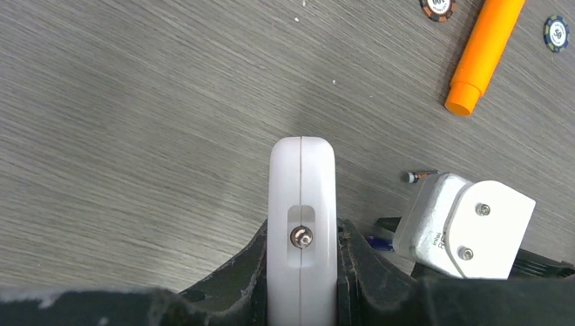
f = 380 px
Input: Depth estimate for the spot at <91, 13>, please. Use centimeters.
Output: 25.3
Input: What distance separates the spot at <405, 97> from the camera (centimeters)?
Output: 33.1
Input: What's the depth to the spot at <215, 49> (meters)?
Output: 0.278
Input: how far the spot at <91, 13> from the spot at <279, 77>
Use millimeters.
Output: 129
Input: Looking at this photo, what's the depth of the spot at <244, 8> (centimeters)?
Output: 28.5
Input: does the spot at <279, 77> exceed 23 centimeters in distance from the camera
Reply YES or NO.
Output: YES
